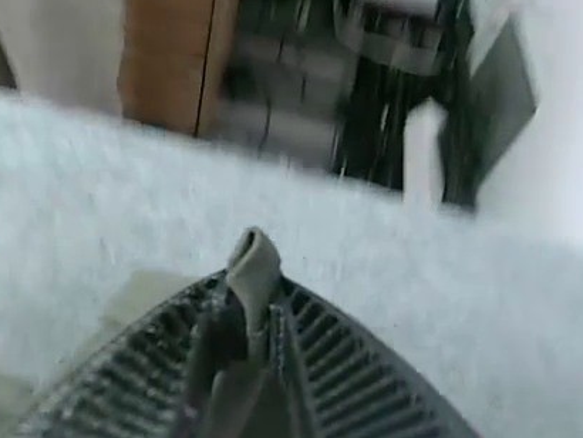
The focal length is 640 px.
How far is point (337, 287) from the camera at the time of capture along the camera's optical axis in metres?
0.45

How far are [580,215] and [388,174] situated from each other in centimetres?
40.9

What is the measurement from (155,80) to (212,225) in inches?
29.66

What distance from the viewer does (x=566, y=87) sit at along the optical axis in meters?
0.96

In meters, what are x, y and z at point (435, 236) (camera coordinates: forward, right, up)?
(0.487, 0.109, -0.013)

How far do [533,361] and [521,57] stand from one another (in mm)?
793

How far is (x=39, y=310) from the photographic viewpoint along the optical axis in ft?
1.33

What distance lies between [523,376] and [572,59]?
2.214 feet

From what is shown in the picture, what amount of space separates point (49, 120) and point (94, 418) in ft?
1.44

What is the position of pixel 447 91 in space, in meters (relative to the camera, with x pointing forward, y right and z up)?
(1.263, 0.308, 0.252)

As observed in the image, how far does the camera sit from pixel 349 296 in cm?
44.7

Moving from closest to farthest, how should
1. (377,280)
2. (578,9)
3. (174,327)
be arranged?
(174,327) < (377,280) < (578,9)

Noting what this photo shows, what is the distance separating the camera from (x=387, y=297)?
452mm

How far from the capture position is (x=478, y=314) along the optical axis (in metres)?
0.46

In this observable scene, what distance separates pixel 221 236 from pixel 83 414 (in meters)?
0.36

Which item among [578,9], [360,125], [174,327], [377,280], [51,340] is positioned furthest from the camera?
[360,125]

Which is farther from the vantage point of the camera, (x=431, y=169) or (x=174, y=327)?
(x=431, y=169)

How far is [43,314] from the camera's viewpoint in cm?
40.5

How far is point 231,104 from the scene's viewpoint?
140.0cm

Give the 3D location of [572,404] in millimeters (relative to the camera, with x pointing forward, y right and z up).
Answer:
(433, 184, -121)

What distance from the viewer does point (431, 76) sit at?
1344 mm

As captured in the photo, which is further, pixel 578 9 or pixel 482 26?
pixel 482 26

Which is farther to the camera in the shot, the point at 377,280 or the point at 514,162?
the point at 514,162
